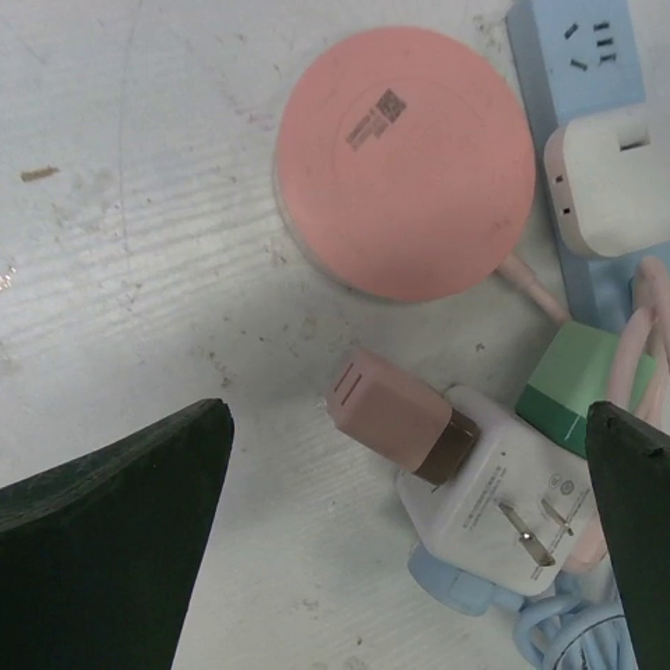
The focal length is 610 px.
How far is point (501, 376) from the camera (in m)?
0.276
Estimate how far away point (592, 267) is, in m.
0.255
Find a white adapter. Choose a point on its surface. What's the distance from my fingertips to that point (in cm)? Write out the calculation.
Where the fingertips would meet: pixel (405, 411), depth: about 14.9 cm
White adapter: pixel (628, 184), depth: about 23.6 cm
Forward = object depth - fingertip depth = 23.6 - 14.9 = 8.7 cm
Right of the fingertips: about 8.4 cm
Down from the fingertips: about -7.9 cm
Distance = sqrt(forward^2 + right^2 + down^2) = sqrt(8.7^2 + 8.4^2 + (-7.9)^2) = 14.4 cm
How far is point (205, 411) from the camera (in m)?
0.136
